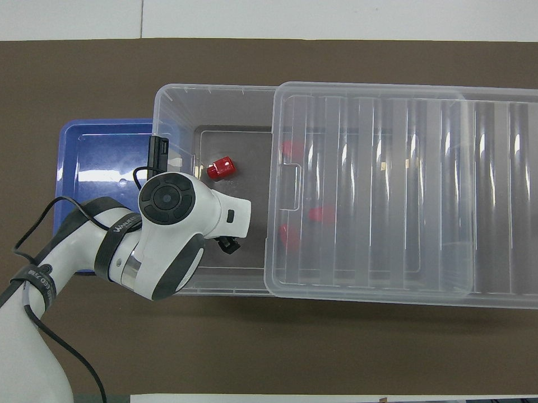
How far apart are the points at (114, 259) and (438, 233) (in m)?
0.514
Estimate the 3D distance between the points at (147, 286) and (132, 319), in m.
0.384
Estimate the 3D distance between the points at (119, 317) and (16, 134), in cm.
48.6
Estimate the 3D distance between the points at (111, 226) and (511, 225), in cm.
64.1
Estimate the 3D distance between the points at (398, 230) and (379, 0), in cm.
58.4
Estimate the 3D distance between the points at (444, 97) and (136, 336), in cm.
78.4
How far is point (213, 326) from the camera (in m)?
0.830
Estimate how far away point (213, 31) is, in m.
0.909
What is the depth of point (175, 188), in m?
0.487
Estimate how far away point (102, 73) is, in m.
0.888
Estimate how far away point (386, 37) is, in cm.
90.0
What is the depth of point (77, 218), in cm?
50.2
